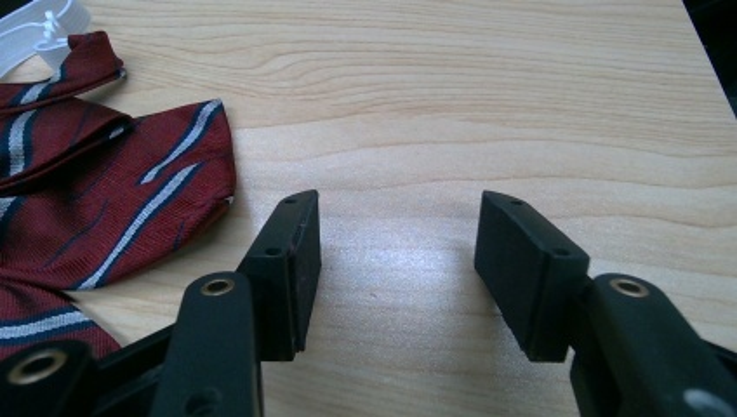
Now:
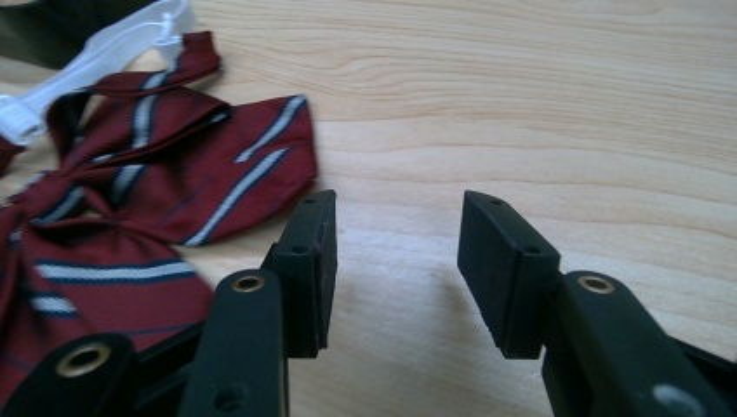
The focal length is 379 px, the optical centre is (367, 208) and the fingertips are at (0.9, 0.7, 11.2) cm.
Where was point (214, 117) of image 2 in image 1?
[112, 132]
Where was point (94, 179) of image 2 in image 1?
out of view
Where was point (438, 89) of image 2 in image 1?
[370, 84]
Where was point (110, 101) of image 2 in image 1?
out of view
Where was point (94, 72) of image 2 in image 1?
out of view
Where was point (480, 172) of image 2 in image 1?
[419, 173]
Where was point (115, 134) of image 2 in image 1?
out of view
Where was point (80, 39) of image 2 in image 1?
out of view
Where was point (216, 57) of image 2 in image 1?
[117, 61]
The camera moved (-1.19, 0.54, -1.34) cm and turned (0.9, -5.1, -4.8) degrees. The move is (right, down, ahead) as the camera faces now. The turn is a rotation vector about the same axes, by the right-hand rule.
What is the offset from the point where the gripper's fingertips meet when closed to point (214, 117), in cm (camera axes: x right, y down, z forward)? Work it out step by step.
In image 1: (112, 132)
Lens distortion: small
Corrected for the turn = (112, 132) rotated by (-0.9, 5.1, 4.8) degrees = (165, 123)
Disparity in x = 165 - 214 = -49 px
Pixels from centre = 165 - 367 = -202 px
Depth = (focal length * move right - pixels from centre * move ahead) / disparity = (379 * (-1.19) - (-202) * (-1.34)) / (-49) = (-451.01 - 270.68) / (-49) = -721.69 / (-49) = 14.7 cm
Right of the camera = (x - centre x) * depth / focal length = (214 - 367) * 14.7 / 379 = -5.9 cm
Down from the camera = (y - centre y) * depth / focal length = (117 - 208) * 14.7 / 379 = -3.5 cm
Offset = (right, down, depth) - fingertips = (-5.9, -3.5, 14.7) - (0.9, 0.7, 11.2) = (-6.8, -4.2, 3.5) cm
Is that point where the fingertips would close? no
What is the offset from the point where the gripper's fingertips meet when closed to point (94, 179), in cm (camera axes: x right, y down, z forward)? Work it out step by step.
In image 1: out of view, so can't triangulate
Depth ~ 12.6 cm
Right of the camera = (x - centre x) * depth / focal length = (94 - 367) * 12.6 / 379 = -9.1 cm
Down from the camera = (y - centre y) * depth / focal length = (179 - 208) * 12.6 / 379 = -1.0 cm
Offset = (right, down, depth) - fingertips = (-9.1, -1.0, 12.6) - (0.9, 0.7, 11.2) = (-10.0, -1.7, 1.4) cm
Is that point where the fingertips would close? no
